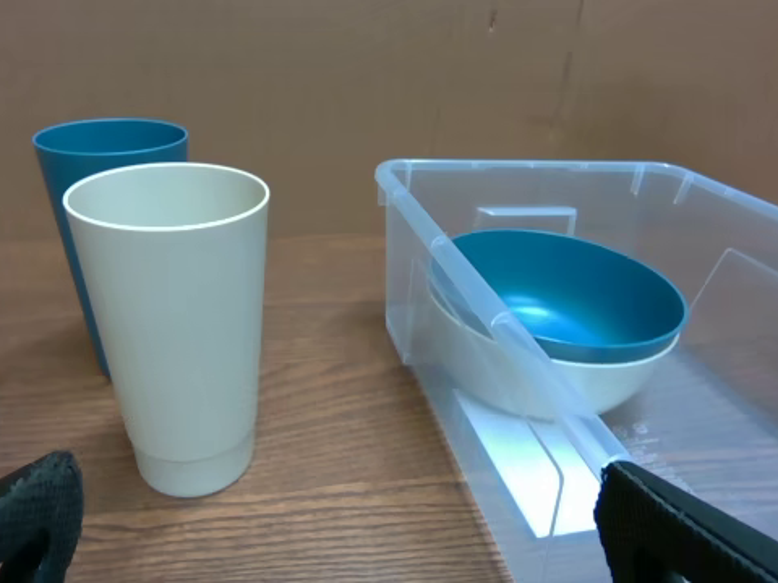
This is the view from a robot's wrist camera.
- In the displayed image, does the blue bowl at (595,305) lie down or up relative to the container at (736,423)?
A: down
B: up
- B
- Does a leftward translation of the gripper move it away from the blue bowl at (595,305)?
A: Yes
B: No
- A
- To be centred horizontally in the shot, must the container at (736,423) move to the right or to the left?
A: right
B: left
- B
